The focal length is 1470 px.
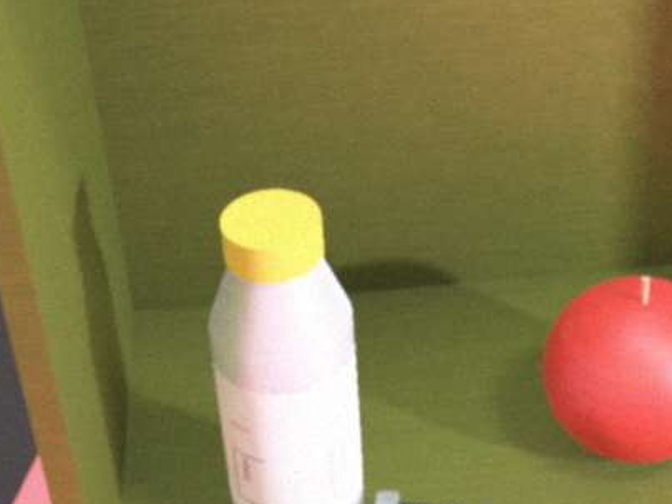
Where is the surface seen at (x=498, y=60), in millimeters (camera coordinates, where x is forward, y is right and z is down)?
(550, 61, -72)

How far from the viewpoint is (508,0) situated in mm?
535

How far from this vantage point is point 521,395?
0.559 m

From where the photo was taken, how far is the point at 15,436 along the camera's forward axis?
5.400 ft

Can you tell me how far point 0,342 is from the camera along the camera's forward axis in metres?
1.775

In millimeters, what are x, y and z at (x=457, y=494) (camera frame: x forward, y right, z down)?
(521, 43, 86)

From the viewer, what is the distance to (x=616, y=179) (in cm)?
58.7

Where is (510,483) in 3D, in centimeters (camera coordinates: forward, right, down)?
(52.4, 6.2, 8.3)

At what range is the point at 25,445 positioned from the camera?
163.5 cm

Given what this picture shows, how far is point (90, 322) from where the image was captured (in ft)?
1.602

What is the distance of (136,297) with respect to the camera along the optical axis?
60.7 centimetres

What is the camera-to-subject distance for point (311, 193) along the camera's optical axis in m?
0.581
